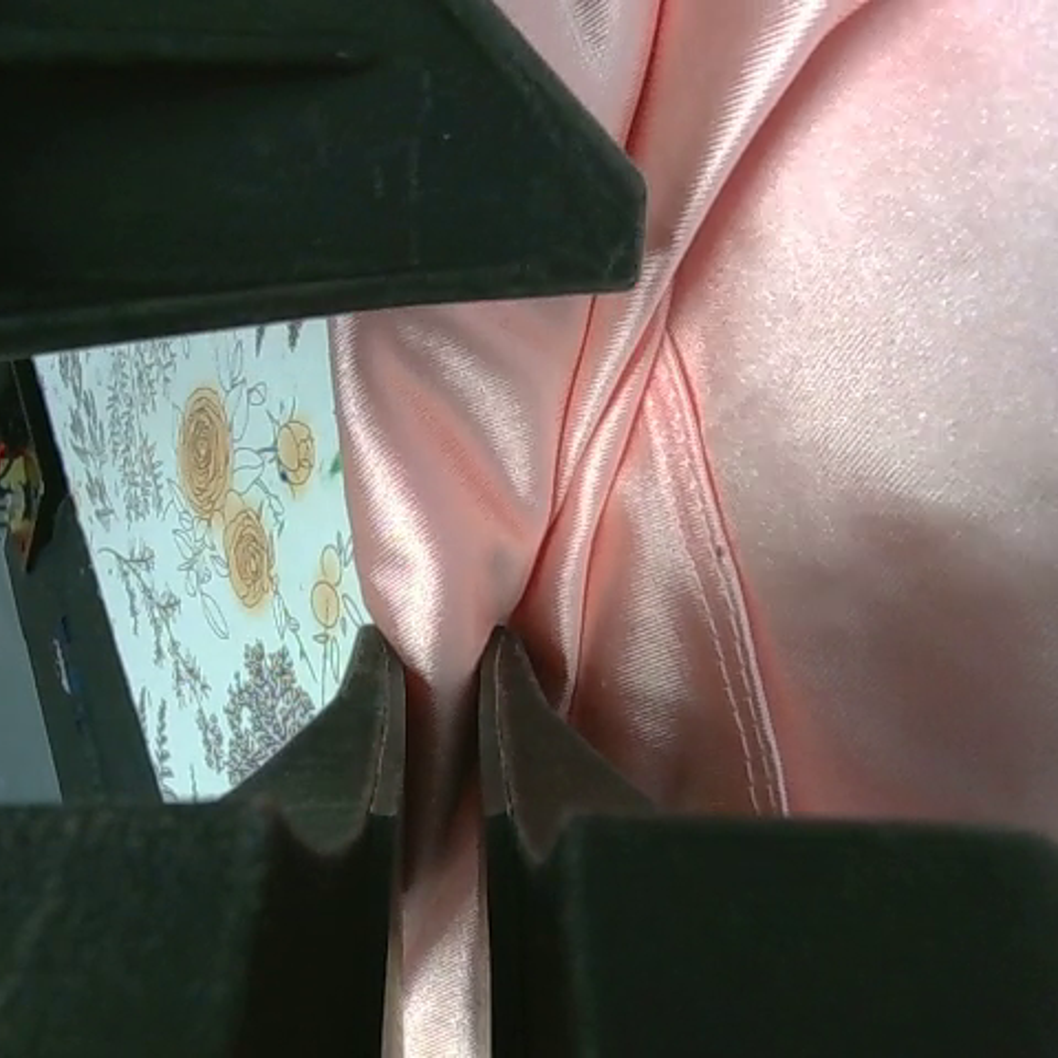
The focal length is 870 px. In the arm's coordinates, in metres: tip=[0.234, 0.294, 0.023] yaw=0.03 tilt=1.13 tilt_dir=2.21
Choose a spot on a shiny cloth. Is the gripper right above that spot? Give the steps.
Shiny cloth: at (807, 505)
Spot straight below the gripper: (470, 647)
Gap right in the picture ≈ 0.060 m
Gap up in the picture ≈ 0.024 m
Picture right, in the arm's axes = (cos(yaw), sin(yaw)) = (cos(0.03), sin(0.03)) = (1.000, 0.030)
Picture up, in the arm's axes = (-sin(yaw), cos(yaw)) = (-0.030, 1.000)
Move = gap right · picture right + gap up · picture up = 0.060 · (1.000, 0.030) + 0.024 · (-0.030, 1.000) = (0.059, 0.026) m
New position = tip + move = (0.234, 0.294) + (0.059, 0.026) = (0.293, 0.320) m
Distance to move = √(0.059² + 0.026²) = 0.064 m
Lined up (within 0.02 m)? 0.064 ≥ 0.02, so no
